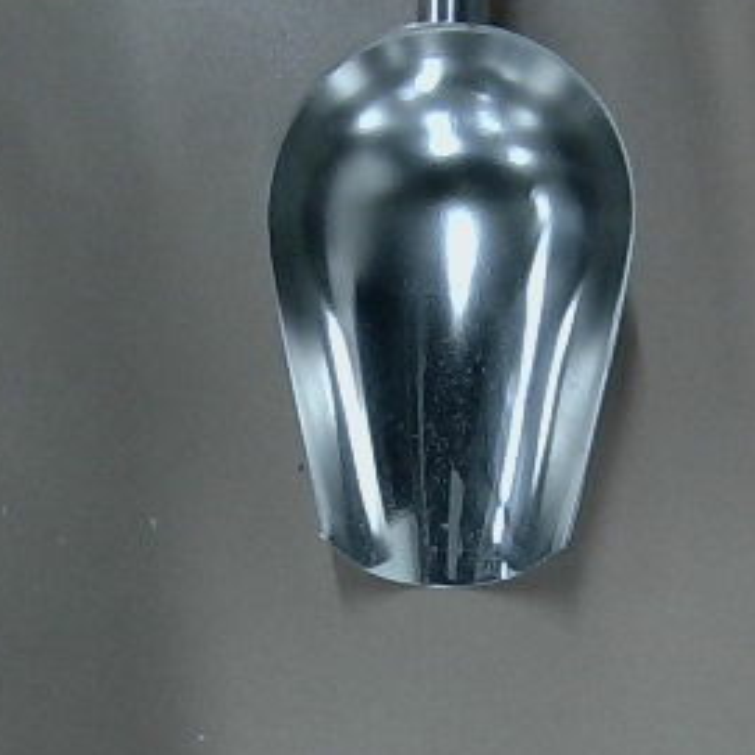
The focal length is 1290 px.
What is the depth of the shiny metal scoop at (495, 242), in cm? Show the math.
Actual size ≈ 9.4 cm
Edge pixels: (271, 242), (631, 242)
Size in the image = 631 - 271 = 360 px
Distance from the camera = focal length · actual size / size in the image = 1290 · 9.4 / 360 = 33.7 cm
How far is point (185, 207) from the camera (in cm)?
37.4
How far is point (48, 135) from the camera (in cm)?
37.5
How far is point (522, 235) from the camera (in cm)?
33.6
